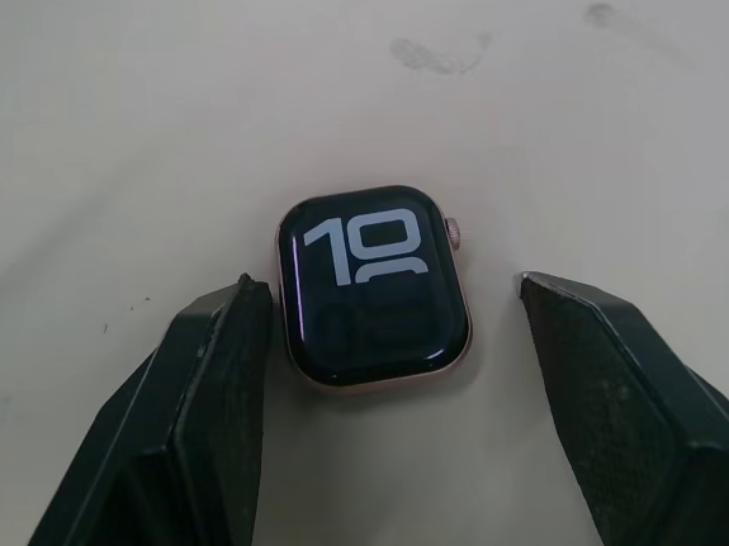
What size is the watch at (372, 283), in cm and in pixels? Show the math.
True span ~ 3.8 cm
Edges: (359, 192), (387, 386)
Span in the image = sqrt((387 - 359)**2 + (386 - 192)**2) = 196 px
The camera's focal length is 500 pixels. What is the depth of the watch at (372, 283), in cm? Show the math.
Distance = focal length * true span / span in the image = 500 * 3.8 / 196 = 9.7 cm
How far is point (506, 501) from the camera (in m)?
0.085
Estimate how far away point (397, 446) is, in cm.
9.1
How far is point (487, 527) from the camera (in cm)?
8.3
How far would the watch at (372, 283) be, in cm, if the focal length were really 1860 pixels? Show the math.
Distance = focal length * true span / span in the image = 1860 * 3.8 / 196 = 36.1 cm
